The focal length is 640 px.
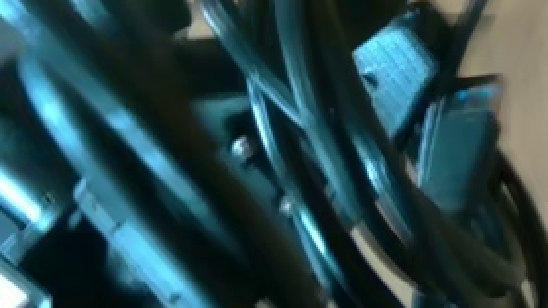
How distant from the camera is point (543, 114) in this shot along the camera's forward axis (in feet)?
2.302

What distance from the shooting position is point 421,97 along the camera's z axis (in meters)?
0.154

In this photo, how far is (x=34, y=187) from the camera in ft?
0.861

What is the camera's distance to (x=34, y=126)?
0.870ft

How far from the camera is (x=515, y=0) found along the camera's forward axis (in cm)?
85.5

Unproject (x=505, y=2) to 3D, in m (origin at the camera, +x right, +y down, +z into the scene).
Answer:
(0.355, -0.232, 0.933)

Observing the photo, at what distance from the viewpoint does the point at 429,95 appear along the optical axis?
0.153 meters

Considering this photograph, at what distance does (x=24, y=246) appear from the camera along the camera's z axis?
0.905ft

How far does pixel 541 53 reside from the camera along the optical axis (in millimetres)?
716

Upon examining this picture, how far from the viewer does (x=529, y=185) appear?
0.757 m
